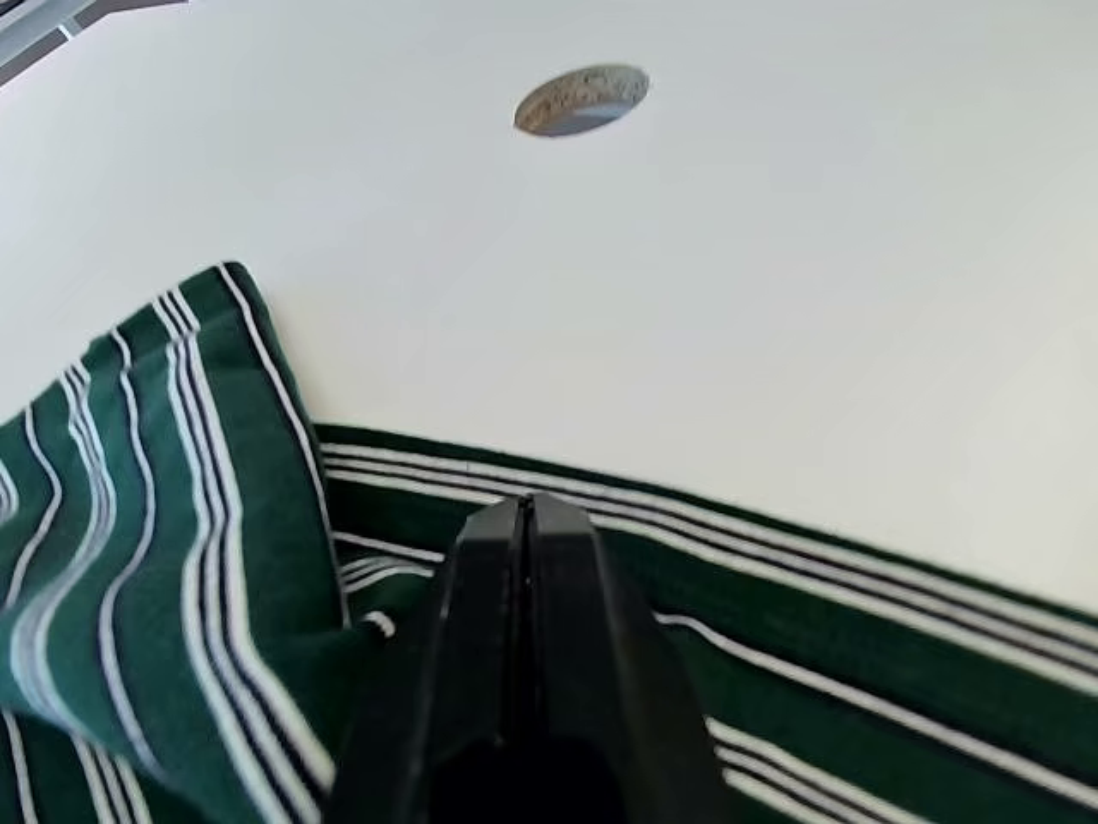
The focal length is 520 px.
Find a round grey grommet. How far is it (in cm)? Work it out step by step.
Pixel: (582, 102)
Endpoints: (513, 123), (650, 77)
Apparent size = √((650 − 513)² + (123 − 77)²) = 145 px
Actual size ≈ 5.7 cm
Distance from the camera = focal length × actual size ÷ apparent size = 520 × 5.7 ÷ 145 = 20.4 cm
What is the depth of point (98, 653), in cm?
8.9
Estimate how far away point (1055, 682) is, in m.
0.09
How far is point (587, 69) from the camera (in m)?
0.22
